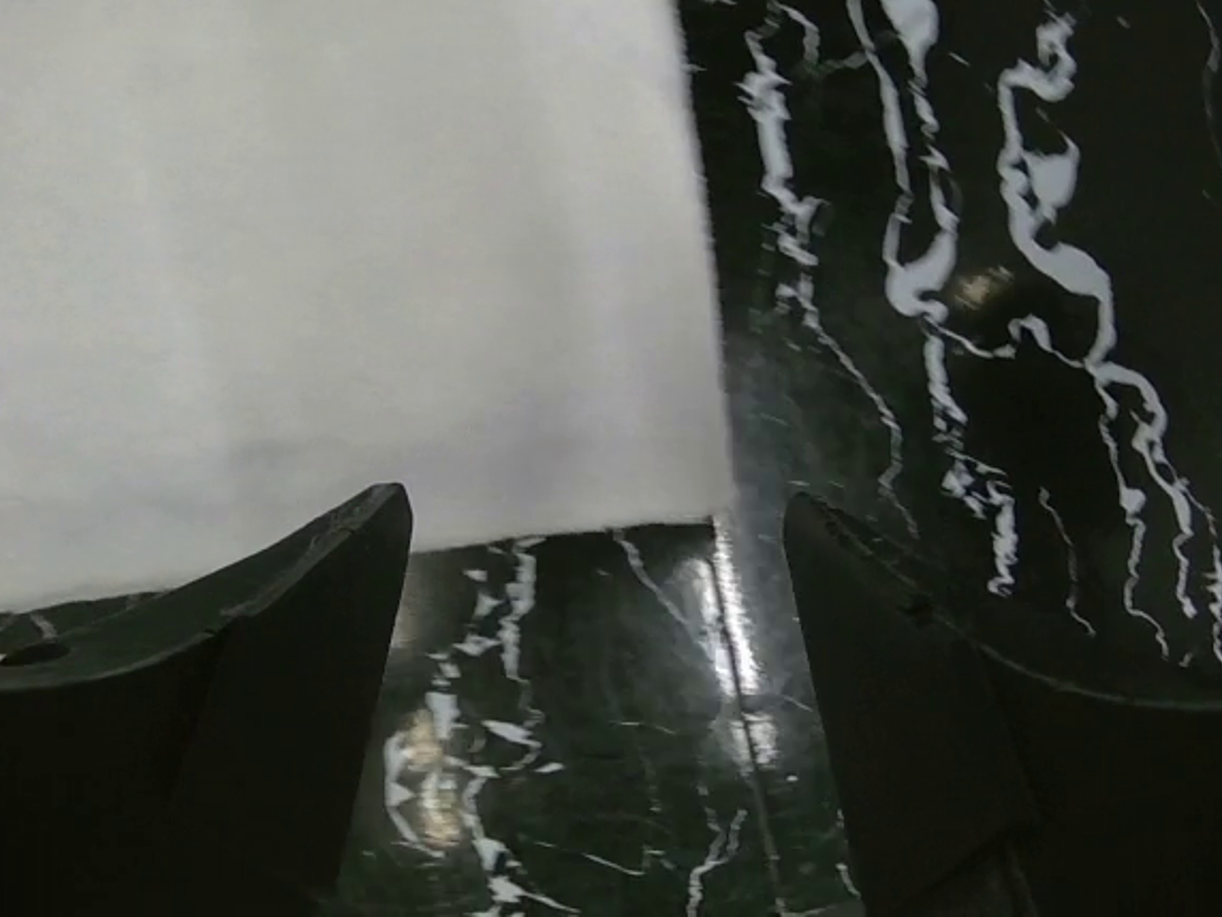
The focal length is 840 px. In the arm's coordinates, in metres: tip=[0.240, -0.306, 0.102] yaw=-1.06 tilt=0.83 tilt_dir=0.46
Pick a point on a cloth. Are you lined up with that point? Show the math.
Cloth: at (312, 201)
Going straight down, the gripper lands at: (585, 475)
Gap right in the image ≈ -0.075 m
Gap up in the image ≈ 0.073 m
Image right, in the arm's axes = (cos(yaw), sin(yaw)) = (cos(-1.06), sin(-1.06)) = (0.489, -0.872)
Image up, in the arm's axes = (-sin(yaw), cos(yaw)) = (0.872, 0.489)
Move = gap right × image right + gap up × image up = -0.075 × (0.489, -0.872) + 0.073 × (0.872, 0.489) = (0.027, 0.101) m
Target = tip + move = (0.240, -0.306) + (0.027, 0.101) = (0.267, -0.205) m
Length of the move = √(0.027² + 0.101²) = 0.105 m
Lined up (within 0.02 m)? 0.105 ≥ 0.02, so no
